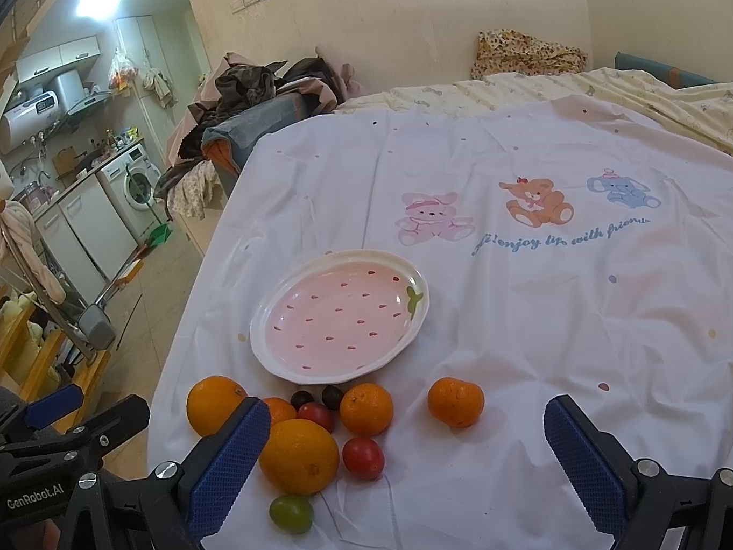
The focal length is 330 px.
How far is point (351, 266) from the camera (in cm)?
41.2
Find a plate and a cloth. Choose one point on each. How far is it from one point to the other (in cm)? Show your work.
Plate: pixel (342, 314), depth ≈ 37.5 cm
Cloth: pixel (503, 49), depth ≈ 123.1 cm
Offset across the image ≈ 138.1 cm
Depth offset = 123.1 − 37.5 = 85.6 cm
Total distance = √(offset across the image² + depth offset²) = √(138.1² + 85.6²) = 162.5 cm
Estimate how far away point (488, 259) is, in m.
0.374
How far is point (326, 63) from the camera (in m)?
1.148
